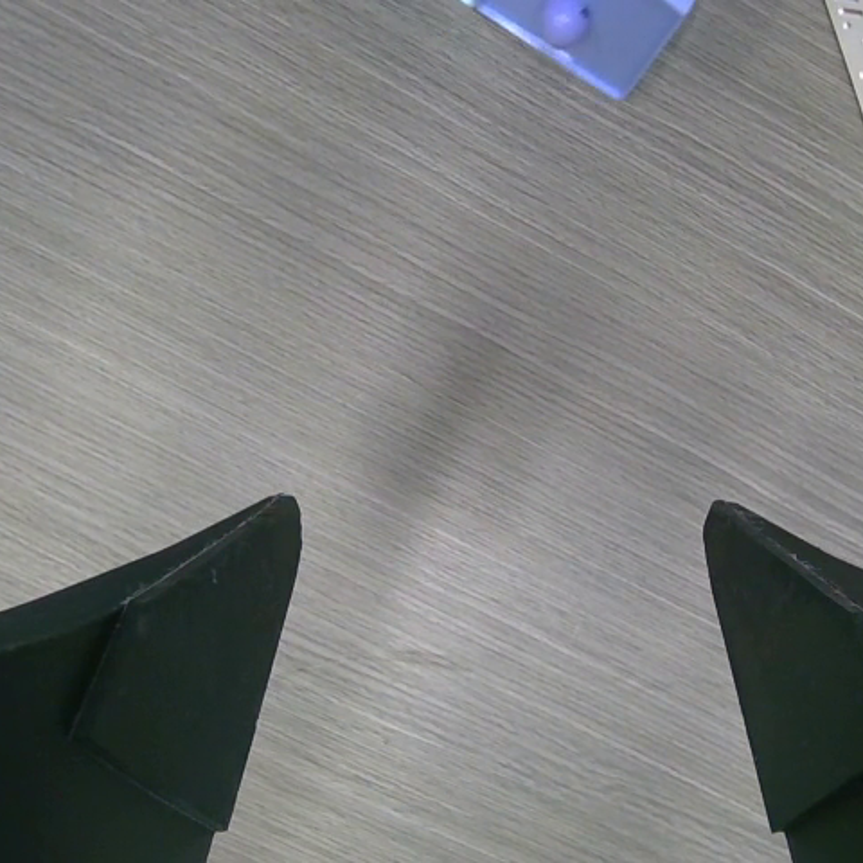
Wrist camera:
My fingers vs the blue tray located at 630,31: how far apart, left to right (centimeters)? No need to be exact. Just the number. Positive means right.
+5

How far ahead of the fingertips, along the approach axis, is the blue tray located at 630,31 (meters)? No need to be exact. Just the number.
0.25

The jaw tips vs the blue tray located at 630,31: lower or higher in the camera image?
lower

